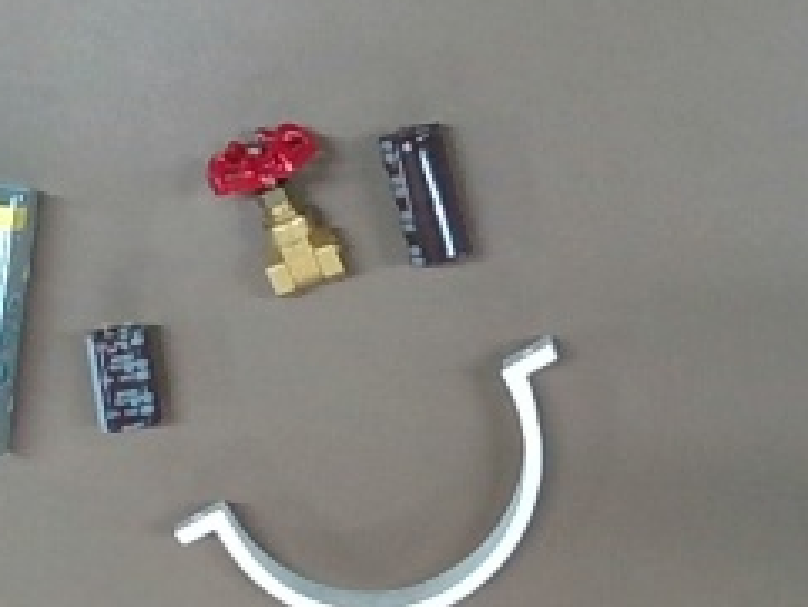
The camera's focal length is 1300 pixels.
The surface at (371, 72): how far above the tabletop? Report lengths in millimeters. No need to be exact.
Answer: Approx. 0mm.
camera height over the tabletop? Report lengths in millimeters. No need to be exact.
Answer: Approx. 611mm.
